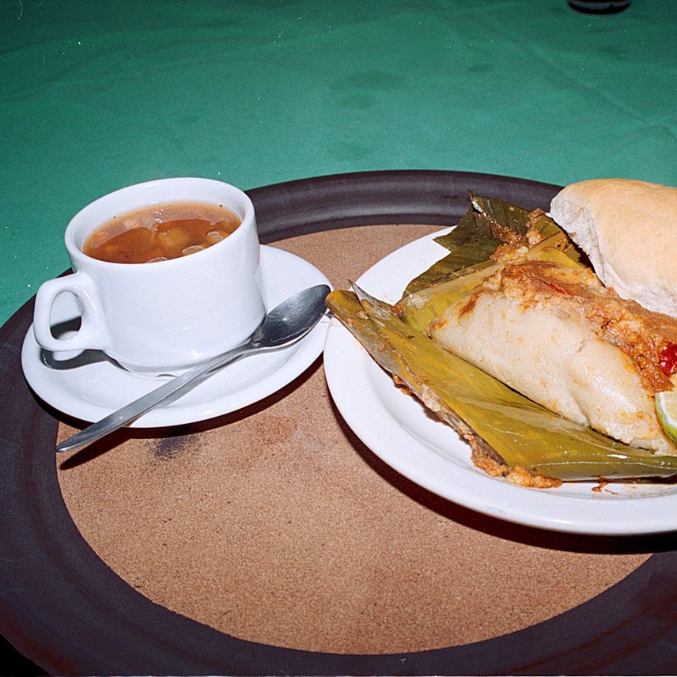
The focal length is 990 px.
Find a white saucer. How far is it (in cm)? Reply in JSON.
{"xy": [203, 402], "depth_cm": 45.7}
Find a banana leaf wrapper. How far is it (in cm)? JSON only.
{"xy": [478, 391], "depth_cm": 46.7}
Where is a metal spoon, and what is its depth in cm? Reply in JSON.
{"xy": [260, 340], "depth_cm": 48.3}
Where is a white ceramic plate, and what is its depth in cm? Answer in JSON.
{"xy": [578, 500], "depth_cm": 39.1}
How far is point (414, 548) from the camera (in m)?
0.414
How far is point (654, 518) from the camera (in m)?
0.380
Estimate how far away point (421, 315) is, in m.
0.506
